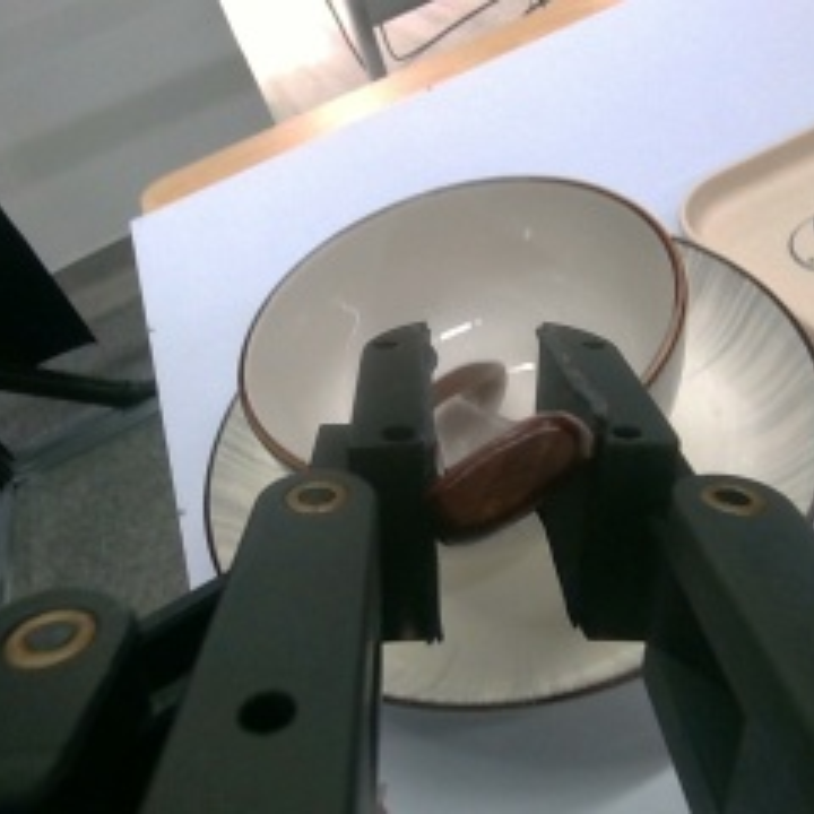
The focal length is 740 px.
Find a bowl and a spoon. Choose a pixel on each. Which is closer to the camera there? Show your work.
Bowl: at (513, 256), depth ≈ 22.5 cm
Spoon: at (507, 473), depth ≈ 8.8 cm
Comparison: 8.8 < 22.5
Answer: spoon
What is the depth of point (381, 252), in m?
0.227
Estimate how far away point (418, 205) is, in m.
0.225
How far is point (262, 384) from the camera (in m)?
0.197
